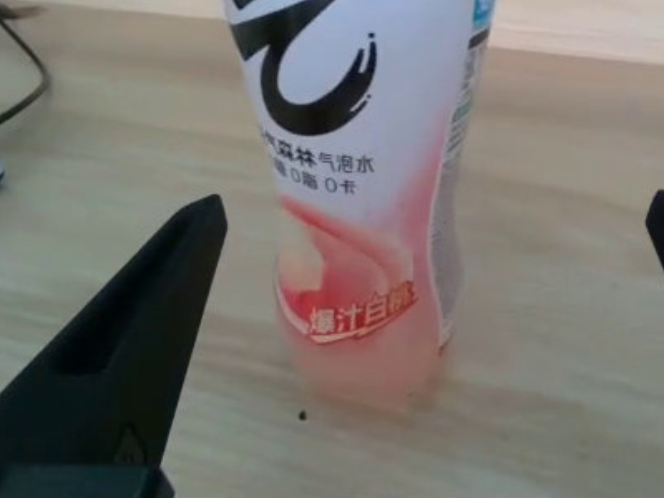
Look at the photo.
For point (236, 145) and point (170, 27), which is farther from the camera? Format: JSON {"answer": "point (170, 27)"}
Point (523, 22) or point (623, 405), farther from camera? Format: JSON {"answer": "point (523, 22)"}
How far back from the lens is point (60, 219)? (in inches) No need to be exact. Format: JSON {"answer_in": 12}
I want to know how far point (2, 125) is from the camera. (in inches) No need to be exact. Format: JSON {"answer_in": 16}
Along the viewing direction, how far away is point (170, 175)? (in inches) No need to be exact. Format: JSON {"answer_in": 13}
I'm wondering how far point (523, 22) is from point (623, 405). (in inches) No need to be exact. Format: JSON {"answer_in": 13}
